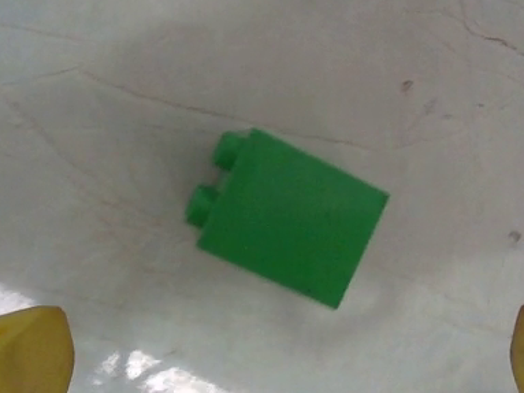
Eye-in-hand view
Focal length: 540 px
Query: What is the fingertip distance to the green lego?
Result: 0.040 meters.
